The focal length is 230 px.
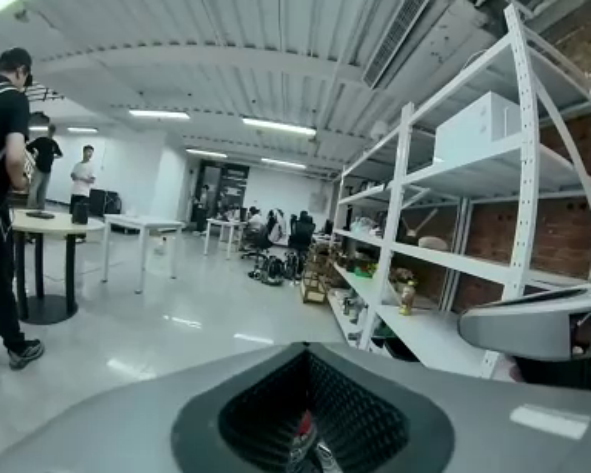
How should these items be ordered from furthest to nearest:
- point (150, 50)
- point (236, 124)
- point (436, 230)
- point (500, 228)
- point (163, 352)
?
1. point (236, 124)
2. point (150, 50)
3. point (436, 230)
4. point (163, 352)
5. point (500, 228)

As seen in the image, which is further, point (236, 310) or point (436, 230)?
point (236, 310)

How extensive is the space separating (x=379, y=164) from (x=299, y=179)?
3.093 m

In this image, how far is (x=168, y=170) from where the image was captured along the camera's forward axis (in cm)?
480.4

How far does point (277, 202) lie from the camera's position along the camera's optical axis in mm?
5350

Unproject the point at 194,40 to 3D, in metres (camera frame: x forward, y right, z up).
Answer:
(2.044, -1.159, 2.195)

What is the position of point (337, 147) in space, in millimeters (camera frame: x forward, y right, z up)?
(4776, 907, 1937)

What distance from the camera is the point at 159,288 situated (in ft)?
7.949

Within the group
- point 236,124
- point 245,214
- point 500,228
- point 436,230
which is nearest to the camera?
point 500,228

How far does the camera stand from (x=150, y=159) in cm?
458.4

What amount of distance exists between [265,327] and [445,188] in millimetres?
1865

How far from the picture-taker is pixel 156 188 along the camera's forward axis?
459.2 centimetres

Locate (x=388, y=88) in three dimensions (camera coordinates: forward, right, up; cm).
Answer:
(205.6, 95.5, 153.6)

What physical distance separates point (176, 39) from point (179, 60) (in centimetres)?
26.0

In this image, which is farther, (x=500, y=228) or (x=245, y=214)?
(x=245, y=214)

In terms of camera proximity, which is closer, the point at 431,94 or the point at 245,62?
the point at 431,94

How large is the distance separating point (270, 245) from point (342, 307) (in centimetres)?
281.5

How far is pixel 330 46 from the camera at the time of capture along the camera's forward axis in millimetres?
1985

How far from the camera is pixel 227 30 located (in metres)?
1.882

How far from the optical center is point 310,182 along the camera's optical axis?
5.371 m

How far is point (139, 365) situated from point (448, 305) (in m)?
2.086

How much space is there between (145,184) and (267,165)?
2.789m

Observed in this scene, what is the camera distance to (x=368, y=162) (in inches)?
96.35
